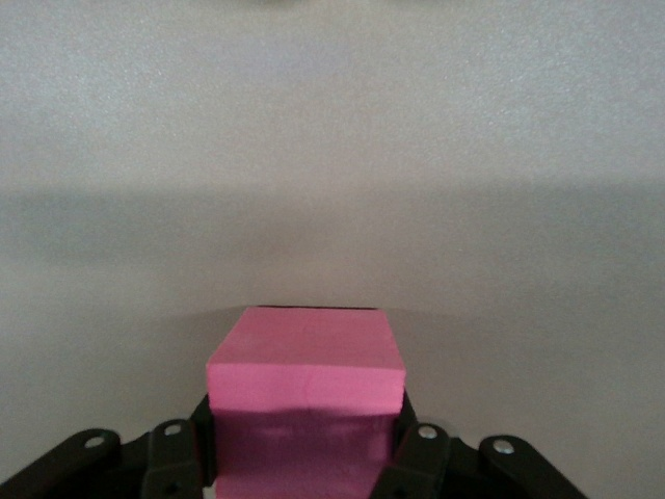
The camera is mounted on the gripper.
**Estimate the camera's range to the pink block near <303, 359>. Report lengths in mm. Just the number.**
124

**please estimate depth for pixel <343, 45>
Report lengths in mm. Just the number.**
152

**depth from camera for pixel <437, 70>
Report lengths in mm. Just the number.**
154

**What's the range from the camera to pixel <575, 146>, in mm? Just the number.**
161

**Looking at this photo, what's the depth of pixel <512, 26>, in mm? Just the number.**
150

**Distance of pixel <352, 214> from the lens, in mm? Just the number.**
169

